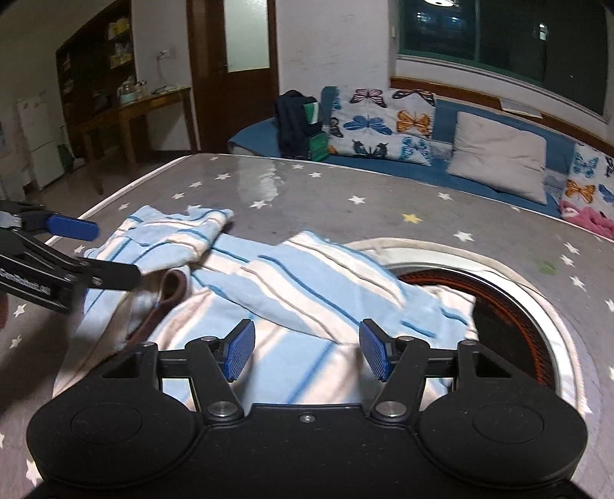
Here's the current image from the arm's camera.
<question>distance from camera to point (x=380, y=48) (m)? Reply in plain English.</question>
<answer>Point (x=380, y=48) is at a depth of 1.483 m.</answer>
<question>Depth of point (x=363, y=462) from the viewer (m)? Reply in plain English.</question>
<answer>The range from the camera to point (x=363, y=462) is 0.043 m.</answer>
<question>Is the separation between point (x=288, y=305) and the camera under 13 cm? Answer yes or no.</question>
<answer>No</answer>
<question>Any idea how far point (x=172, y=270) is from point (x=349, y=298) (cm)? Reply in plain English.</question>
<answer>The 3D distance between point (x=172, y=270) and point (x=349, y=298) comes to 14.8 cm.</answer>
